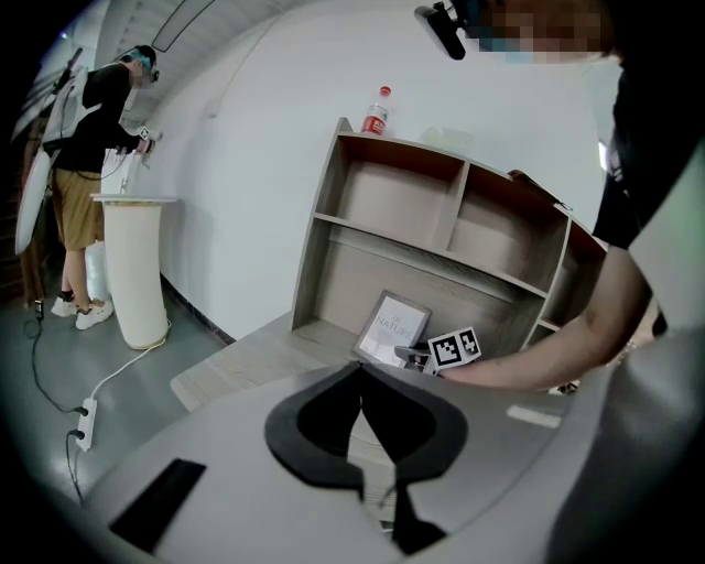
Question: distance from the surface at <224, 205> to the surface at <317, 325>? Reply in plain English.
Answer: The actual distance between the surface at <224, 205> and the surface at <317, 325> is close to 0.717 m.

Question: How much distance lies between the surface at <252, 158> and the surface at <347, 175>, point to point? Reply in plain English.
Answer: Measured point to point, the surface at <252, 158> and the surface at <347, 175> are 0.464 m apart.

Question: How far away from the viewer does the surface at <317, 325> sit? Reply in plain English.
Answer: From the viewpoint of this photo, the surface at <317, 325> is 0.544 m away.

Question: whether the surface at <224, 205> is farther from the viewer than the surface at <379, 266>
Answer: yes

